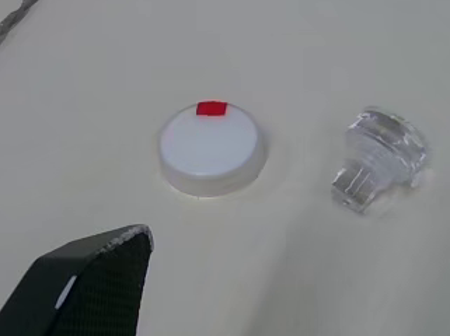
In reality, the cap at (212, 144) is 0.041 metres wide.
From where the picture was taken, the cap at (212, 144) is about 0.208 metres away.
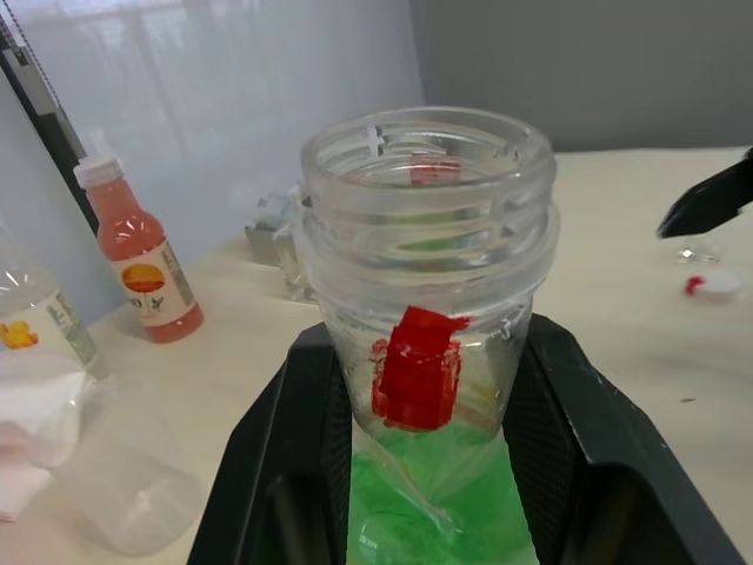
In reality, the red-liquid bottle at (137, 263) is 0.058 metres wide.
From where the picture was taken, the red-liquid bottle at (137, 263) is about 0.461 metres away.
